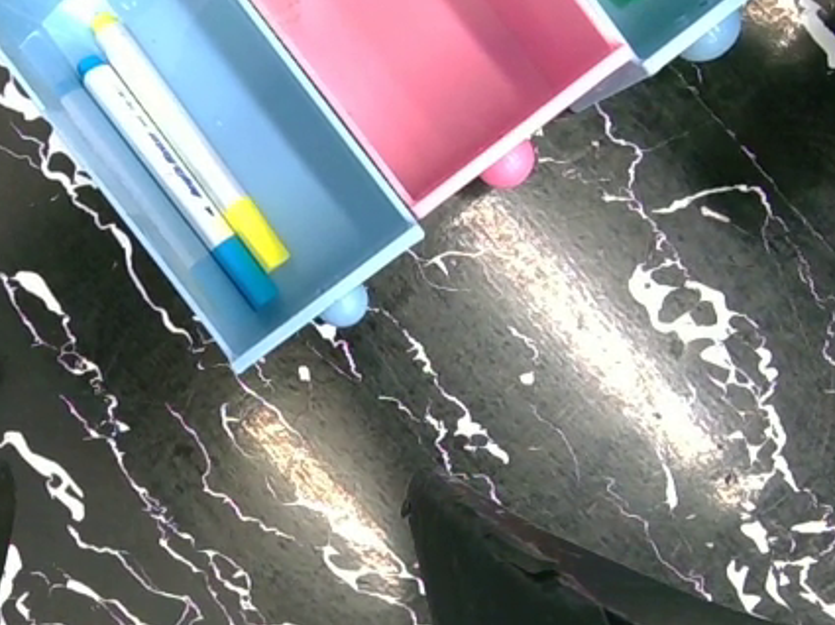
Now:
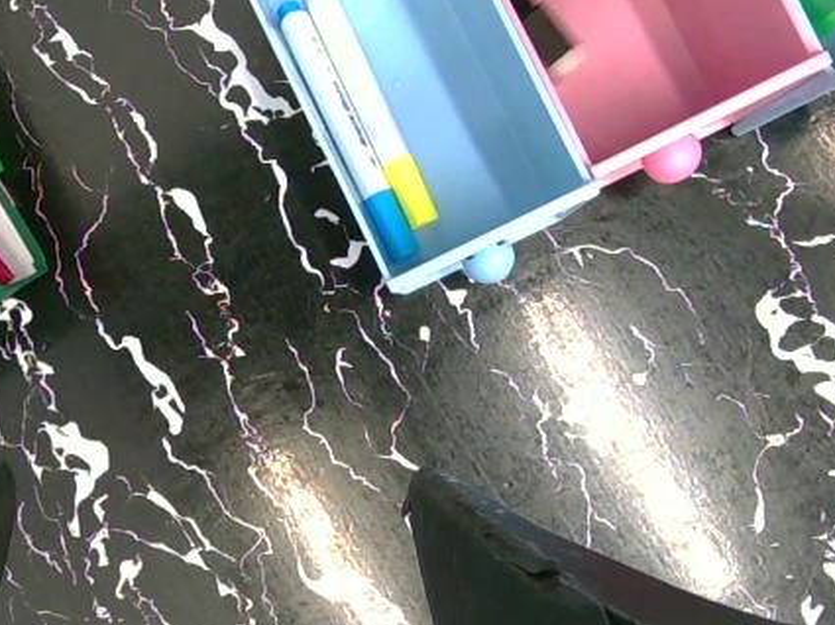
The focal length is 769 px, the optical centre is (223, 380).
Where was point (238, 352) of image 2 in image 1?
[122, 427]
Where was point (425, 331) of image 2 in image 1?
[304, 370]
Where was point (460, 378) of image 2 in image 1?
[348, 411]
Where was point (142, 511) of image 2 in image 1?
[65, 602]
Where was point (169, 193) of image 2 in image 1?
[15, 278]
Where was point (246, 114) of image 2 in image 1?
[73, 181]
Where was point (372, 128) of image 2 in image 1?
[202, 176]
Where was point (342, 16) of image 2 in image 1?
[145, 63]
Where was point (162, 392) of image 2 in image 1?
[56, 481]
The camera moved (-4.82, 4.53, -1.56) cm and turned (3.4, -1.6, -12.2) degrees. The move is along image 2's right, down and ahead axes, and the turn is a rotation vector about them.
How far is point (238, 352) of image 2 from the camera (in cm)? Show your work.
Same point in image 1: (122, 427)
Lens distortion: small
With the camera's turn undone = (122, 427) rotated by (-3.4, 1.6, 12.2) degrees = (131, 452)
Shift in x = 131 − 238 = -107 px
Pixels from centre = 131 − 223 = -92 px
Depth = (focal length × move right − pixels from centre × move ahead) ÷ shift = (769 × (-4.82) − (-92) × (-1.56)) ÷ (-107) = (-3706.58 − 143.52) ÷ (-107) = -3850.1 ÷ (-107) = 36.0 cm
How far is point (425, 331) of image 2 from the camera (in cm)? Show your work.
Same point in image 1: (304, 370)
Lens distortion: small
With the camera's turn undone = (304, 370) rotated by (-3.4, 1.6, 12.2) degrees = (321, 435)
Shift in x = 321 − 425 = -104 px
Pixels from centre = 321 − 223 = 98 px
Depth = (focal length × move right − pixels from centre × move ahead) ÷ shift = (769 × (-4.82) − 98 × (-1.56)) ÷ (-104) = (-3706.58 − (-152.88)) ÷ (-104) = -3553.7 ÷ (-104) = 34.2 cm
